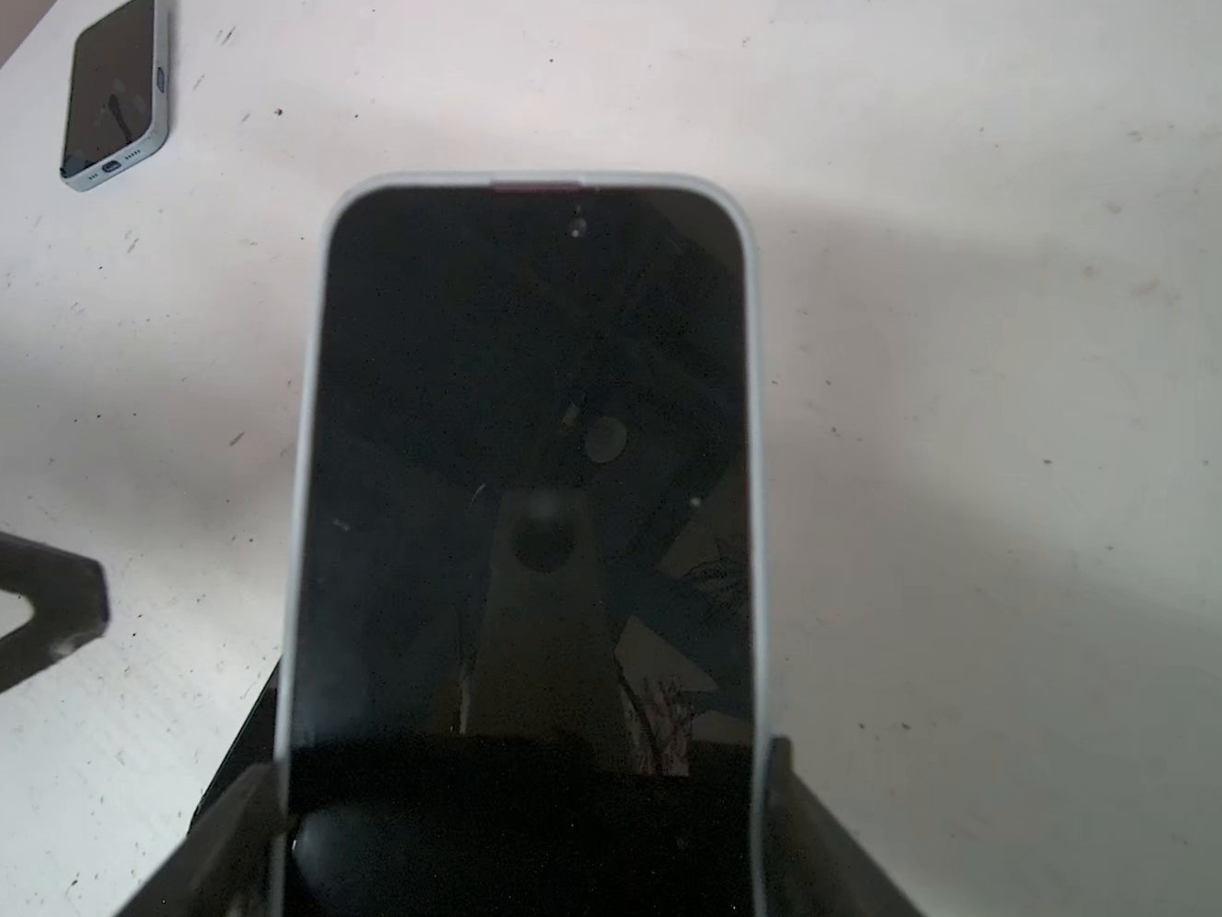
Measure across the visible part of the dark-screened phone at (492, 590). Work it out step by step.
True size ≈ 7.1 cm
Edges: (291, 590), (756, 590)
Size in pixels = 756 − 291 = 465 px
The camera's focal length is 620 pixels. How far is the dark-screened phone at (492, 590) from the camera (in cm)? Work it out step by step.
Depth = focal length × true size / size in pixels = 620 × 7.1 / 465 = 9.5 cm
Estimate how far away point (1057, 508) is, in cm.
17.4
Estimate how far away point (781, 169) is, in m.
0.241
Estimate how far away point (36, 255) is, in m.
0.376
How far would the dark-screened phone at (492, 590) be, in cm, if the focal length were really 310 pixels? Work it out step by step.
Depth = focal length × true size / size in pixels = 310 × 7.1 / 465 = 4.7 cm
